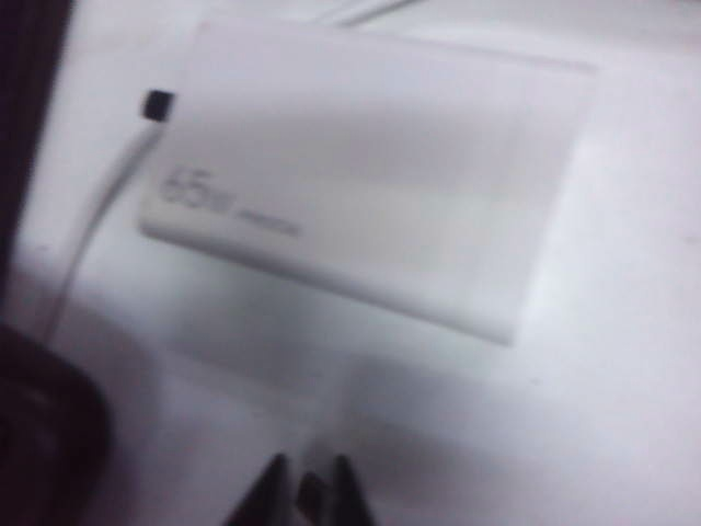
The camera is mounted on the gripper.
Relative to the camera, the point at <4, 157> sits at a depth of 12.4 cm.
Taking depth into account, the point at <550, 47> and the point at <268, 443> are 10.1 cm apart.
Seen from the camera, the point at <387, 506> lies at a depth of 10.0 cm.
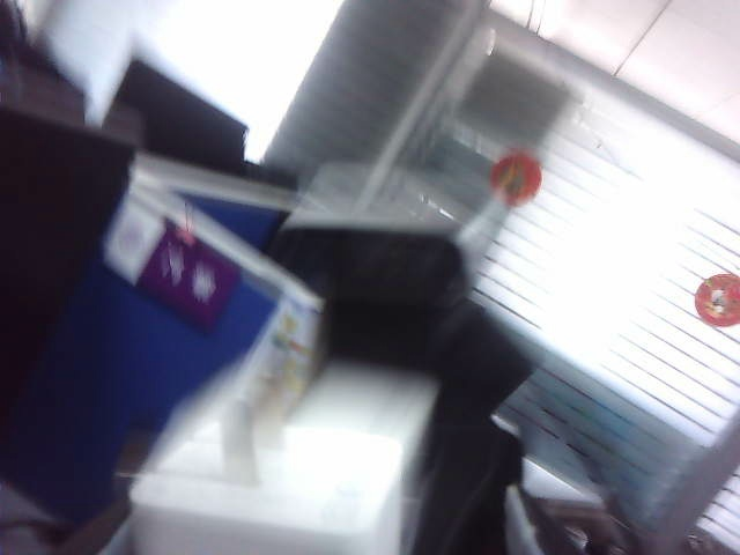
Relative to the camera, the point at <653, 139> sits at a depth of 160.8 cm.
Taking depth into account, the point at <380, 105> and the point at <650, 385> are 122.7 cm apart.
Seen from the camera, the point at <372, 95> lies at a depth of 183.2 cm.
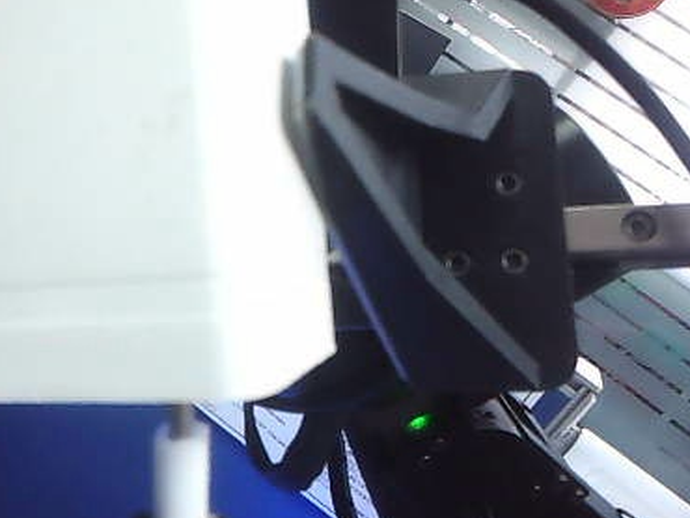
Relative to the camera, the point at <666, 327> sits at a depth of 175.6 cm.
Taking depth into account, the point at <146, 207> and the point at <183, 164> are 0.6 cm apart.
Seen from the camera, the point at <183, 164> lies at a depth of 8.3 cm.
